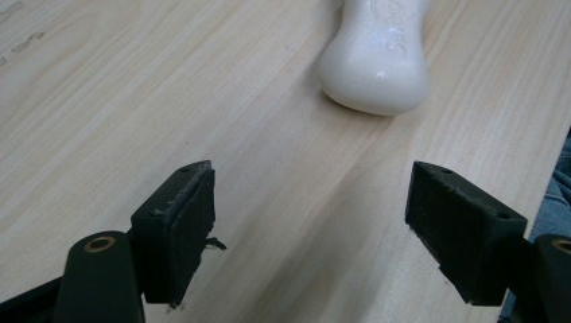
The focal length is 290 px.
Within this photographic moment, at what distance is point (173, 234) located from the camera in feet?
0.222

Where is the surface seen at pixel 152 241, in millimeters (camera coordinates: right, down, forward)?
(-30, 18, 67)

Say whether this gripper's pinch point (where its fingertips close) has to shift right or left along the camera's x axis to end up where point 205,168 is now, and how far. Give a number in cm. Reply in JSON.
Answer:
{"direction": "left", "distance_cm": 3.5}

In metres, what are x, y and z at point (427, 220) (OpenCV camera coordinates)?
(0.043, 0.018, 0.088)

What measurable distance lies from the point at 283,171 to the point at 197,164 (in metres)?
0.053

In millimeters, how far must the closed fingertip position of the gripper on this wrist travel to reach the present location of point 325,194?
26

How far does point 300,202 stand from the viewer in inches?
5.31

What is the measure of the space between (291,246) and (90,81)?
0.134m

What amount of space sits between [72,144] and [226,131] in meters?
0.074

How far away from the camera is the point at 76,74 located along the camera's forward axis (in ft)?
0.501

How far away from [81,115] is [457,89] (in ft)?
0.649

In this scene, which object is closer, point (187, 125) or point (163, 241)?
point (163, 241)

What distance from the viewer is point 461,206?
0.245 feet

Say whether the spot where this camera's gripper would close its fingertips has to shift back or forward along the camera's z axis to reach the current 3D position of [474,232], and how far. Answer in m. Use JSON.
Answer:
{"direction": "back", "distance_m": 0.043}

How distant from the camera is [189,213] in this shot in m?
0.077

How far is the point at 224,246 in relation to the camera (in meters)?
0.127

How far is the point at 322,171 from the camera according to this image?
5.52 inches

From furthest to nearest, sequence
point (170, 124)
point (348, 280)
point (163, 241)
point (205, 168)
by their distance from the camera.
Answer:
point (170, 124) → point (348, 280) → point (205, 168) → point (163, 241)

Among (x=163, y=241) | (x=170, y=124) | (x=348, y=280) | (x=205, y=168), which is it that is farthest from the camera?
(x=170, y=124)

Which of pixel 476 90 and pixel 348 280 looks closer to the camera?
pixel 348 280

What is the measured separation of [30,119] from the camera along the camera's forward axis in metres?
0.144

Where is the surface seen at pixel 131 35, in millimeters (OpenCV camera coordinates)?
(-87, -71, 163)

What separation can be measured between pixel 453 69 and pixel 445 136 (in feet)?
0.144

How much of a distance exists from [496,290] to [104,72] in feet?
0.613

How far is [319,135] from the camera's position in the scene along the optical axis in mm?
147

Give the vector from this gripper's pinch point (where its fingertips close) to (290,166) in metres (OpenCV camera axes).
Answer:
(-0.007, -0.005, 0.027)

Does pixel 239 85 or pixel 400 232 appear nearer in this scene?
pixel 400 232
